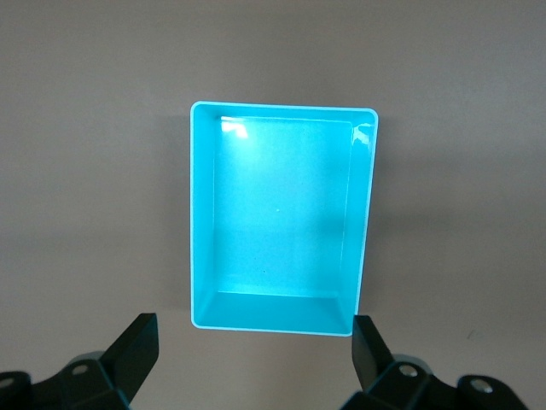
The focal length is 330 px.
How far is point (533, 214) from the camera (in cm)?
54.5
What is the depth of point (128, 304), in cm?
58.6
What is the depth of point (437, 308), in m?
0.58
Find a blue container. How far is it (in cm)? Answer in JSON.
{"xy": [281, 172], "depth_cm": 53.7}
